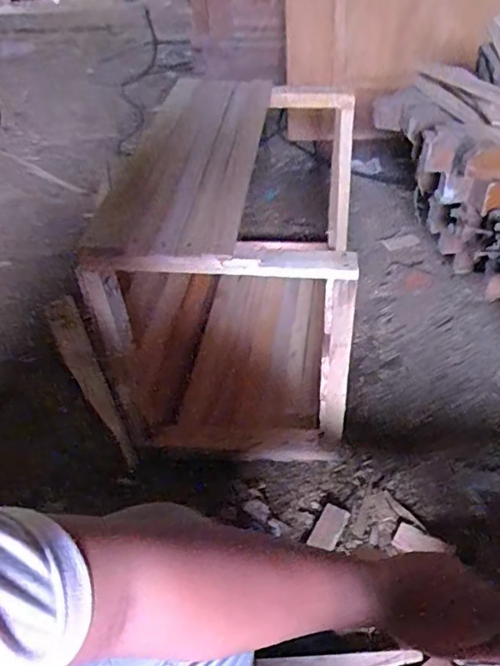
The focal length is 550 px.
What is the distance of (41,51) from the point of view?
1614 mm

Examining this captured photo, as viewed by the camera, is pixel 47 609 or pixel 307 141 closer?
pixel 47 609

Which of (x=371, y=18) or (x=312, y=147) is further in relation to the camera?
(x=312, y=147)

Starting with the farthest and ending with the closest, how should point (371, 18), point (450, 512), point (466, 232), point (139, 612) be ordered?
1. point (371, 18)
2. point (466, 232)
3. point (450, 512)
4. point (139, 612)

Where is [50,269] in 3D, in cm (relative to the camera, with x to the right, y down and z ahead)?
(-21.5, -6.5, 62.9)

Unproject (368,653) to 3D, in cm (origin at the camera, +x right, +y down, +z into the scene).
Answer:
(13.5, 36.7, 57.1)

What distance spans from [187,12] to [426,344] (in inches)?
45.46

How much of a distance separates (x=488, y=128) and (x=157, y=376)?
555mm

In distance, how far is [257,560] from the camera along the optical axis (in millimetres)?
384

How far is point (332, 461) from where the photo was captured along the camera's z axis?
2.592 ft

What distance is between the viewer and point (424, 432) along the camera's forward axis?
82.3cm

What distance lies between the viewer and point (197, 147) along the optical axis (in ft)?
2.59

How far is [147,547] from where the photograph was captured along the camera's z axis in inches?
13.32

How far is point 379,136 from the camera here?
1312mm

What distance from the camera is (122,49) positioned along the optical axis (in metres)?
1.73

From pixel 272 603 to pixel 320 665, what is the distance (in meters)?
0.26

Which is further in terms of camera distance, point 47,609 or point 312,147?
point 312,147

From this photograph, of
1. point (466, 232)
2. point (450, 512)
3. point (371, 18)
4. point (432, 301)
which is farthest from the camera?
point (371, 18)

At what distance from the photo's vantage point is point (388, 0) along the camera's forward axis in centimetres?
116.9

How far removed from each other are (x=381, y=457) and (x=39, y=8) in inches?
71.74

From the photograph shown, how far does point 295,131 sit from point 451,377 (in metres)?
0.70

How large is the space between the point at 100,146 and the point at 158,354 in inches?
44.43

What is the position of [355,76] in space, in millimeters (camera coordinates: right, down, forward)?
(230, -539, 1240)
